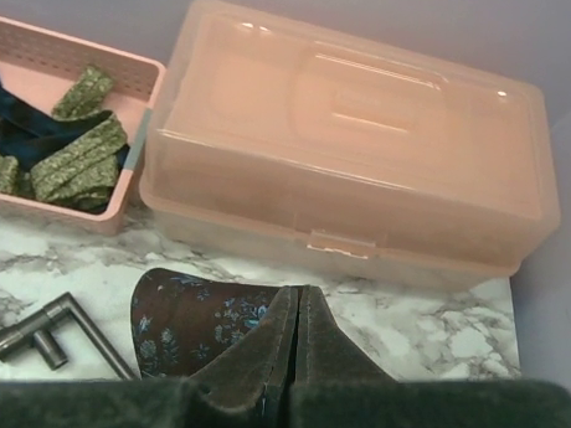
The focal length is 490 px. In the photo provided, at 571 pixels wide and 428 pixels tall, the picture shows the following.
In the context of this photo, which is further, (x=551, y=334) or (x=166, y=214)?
(x=551, y=334)

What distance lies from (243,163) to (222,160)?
0.019 meters

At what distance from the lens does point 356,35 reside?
0.549m

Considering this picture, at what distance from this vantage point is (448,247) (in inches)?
19.90

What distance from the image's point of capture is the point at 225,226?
51.1cm

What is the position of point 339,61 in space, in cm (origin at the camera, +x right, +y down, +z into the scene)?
(5.6, -15.6, 50.3)

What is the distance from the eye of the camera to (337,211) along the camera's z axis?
0.477 metres

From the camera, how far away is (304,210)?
0.482 m

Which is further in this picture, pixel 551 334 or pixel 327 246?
pixel 551 334

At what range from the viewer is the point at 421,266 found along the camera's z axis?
0.530 meters

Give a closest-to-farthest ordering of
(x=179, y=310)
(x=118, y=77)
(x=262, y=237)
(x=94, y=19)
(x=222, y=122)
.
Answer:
1. (x=179, y=310)
2. (x=222, y=122)
3. (x=262, y=237)
4. (x=94, y=19)
5. (x=118, y=77)

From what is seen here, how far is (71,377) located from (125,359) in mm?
56

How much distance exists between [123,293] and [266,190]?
0.226 metres

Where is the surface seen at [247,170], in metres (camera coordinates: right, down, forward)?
(-0.033, -0.039, 0.444)

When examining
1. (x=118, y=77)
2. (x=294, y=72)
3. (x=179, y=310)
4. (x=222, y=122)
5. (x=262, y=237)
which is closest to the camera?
(x=179, y=310)

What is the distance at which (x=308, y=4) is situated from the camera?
20.57 inches

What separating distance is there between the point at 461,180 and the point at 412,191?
5.4cm

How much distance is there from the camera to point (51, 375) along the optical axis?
20.33 inches

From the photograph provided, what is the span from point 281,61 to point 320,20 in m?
0.091

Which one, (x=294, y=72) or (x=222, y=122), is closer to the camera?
(x=222, y=122)

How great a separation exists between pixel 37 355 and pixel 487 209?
48.3 centimetres

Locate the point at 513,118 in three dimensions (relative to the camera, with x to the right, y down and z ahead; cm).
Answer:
(24.6, -10.4, 51.2)

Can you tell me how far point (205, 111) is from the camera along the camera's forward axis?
0.444m
